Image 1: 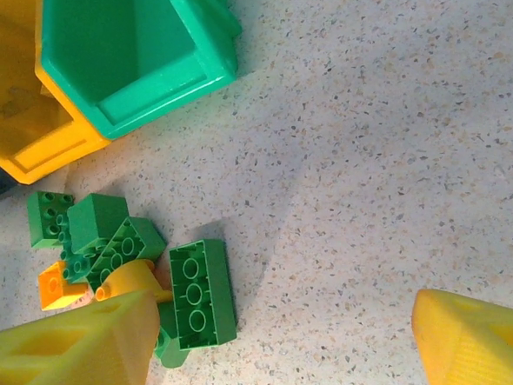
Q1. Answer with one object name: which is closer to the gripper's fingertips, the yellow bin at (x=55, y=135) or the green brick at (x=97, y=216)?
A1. green brick

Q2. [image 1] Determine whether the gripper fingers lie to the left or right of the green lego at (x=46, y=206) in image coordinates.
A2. right

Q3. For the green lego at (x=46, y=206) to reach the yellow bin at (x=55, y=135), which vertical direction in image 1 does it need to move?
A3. up

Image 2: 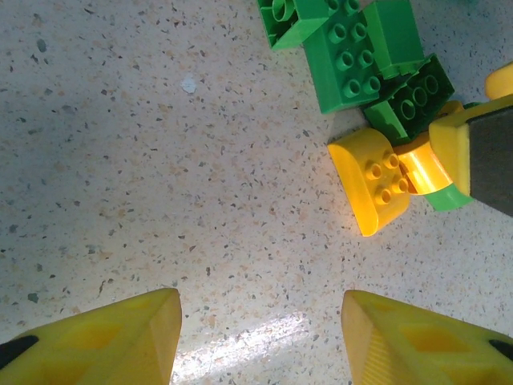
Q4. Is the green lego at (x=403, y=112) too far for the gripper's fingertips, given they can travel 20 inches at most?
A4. no

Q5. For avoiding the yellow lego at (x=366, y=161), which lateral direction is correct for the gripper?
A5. left

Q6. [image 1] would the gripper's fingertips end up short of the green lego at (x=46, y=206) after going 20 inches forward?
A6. no

